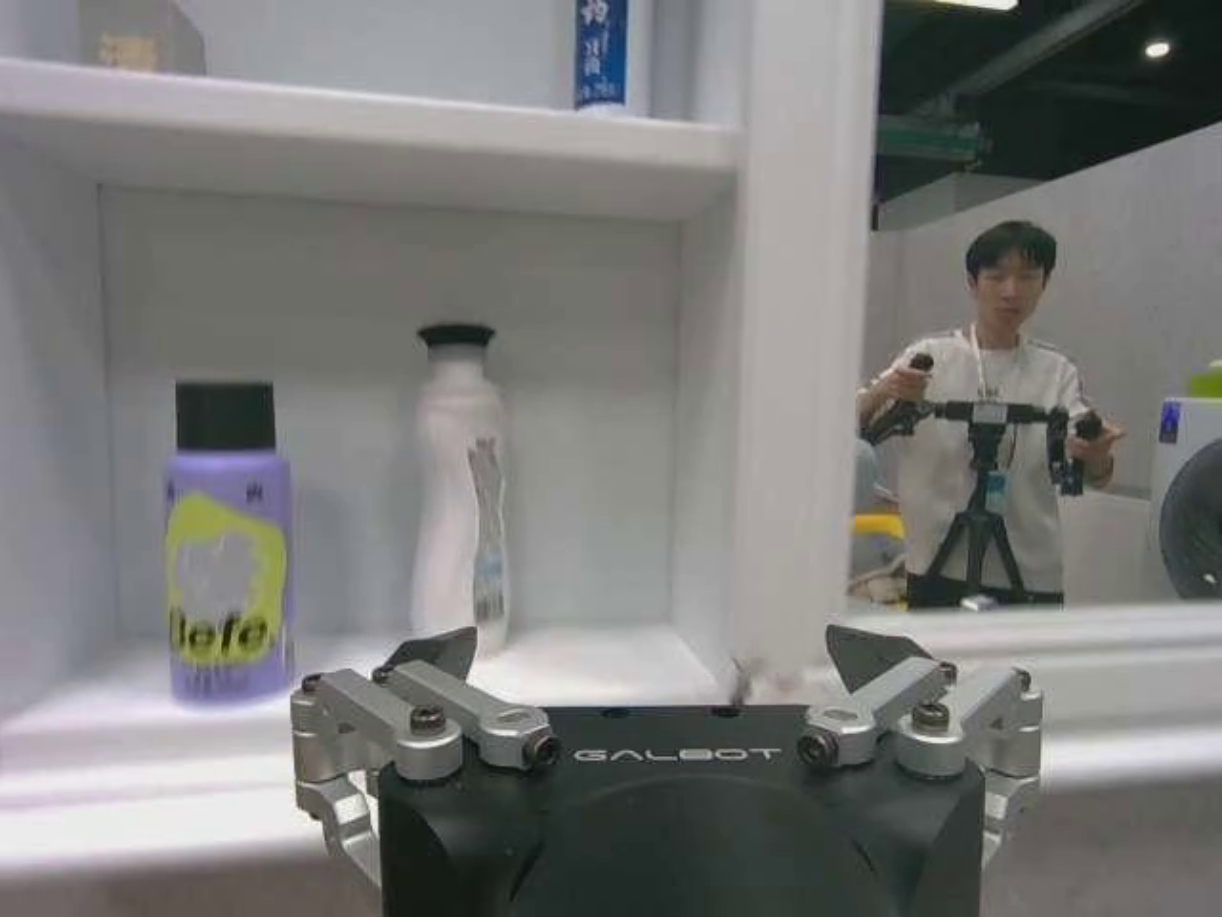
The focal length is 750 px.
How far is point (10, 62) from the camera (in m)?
0.237
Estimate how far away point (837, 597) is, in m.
0.292
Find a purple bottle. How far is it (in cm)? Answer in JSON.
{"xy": [226, 476], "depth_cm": 27.2}
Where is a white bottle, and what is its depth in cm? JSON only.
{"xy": [461, 581], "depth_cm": 32.6}
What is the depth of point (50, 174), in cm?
28.3
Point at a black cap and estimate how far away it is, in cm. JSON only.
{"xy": [222, 415], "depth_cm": 27.6}
